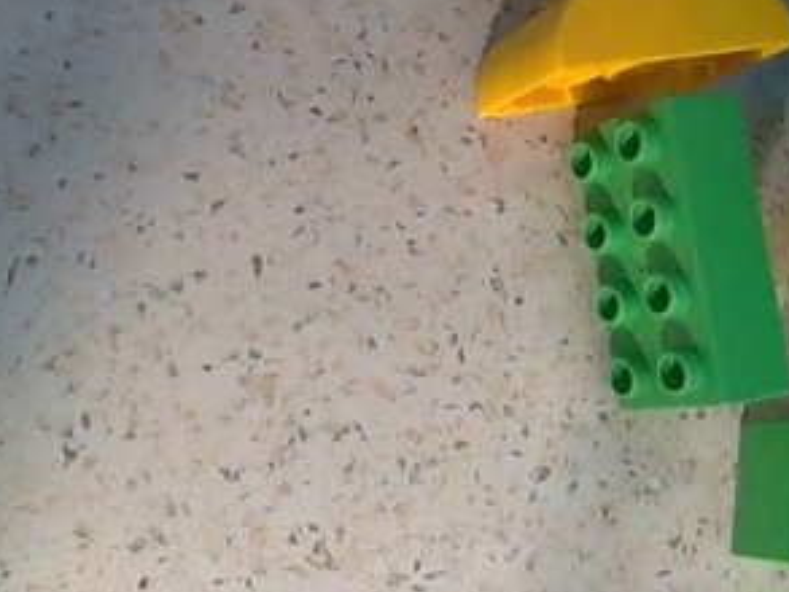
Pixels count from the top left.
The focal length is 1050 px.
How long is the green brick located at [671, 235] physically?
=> It's 61mm long.
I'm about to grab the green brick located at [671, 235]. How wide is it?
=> Just about 34mm.
